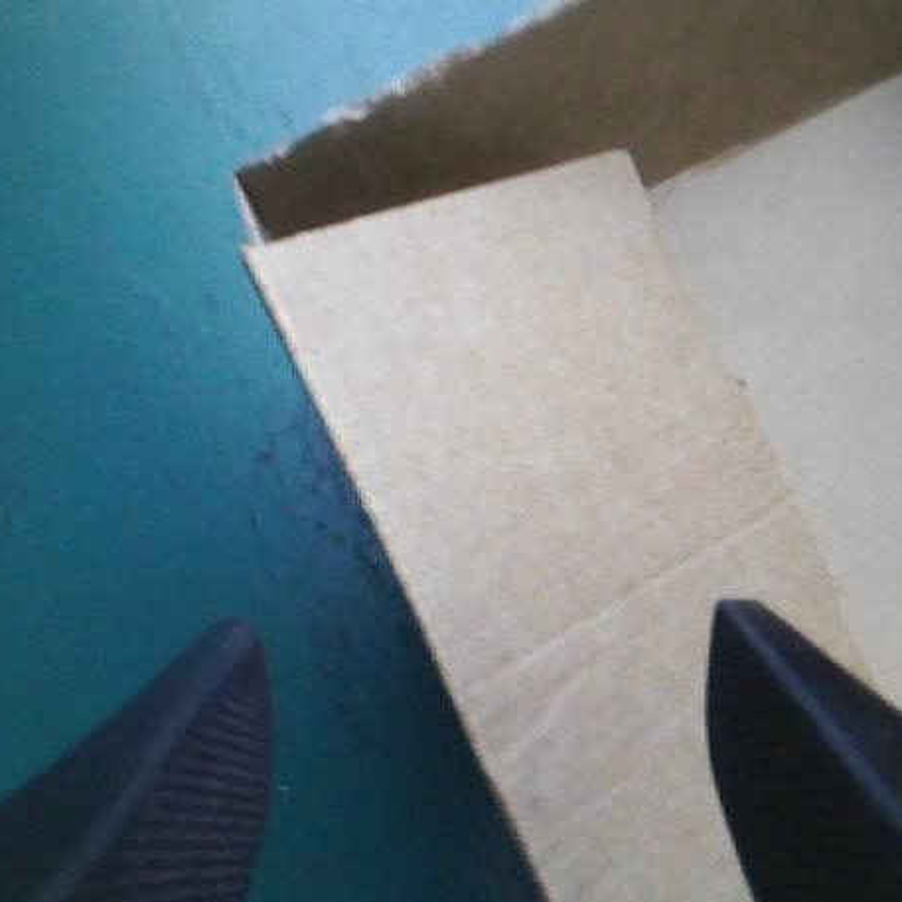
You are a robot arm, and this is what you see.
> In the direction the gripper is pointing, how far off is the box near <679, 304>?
4.1 inches
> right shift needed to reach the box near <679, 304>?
yep
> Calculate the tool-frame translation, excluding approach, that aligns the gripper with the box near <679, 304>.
right by 1.7 inches and up by 0.9 inches
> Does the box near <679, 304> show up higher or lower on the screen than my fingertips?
higher
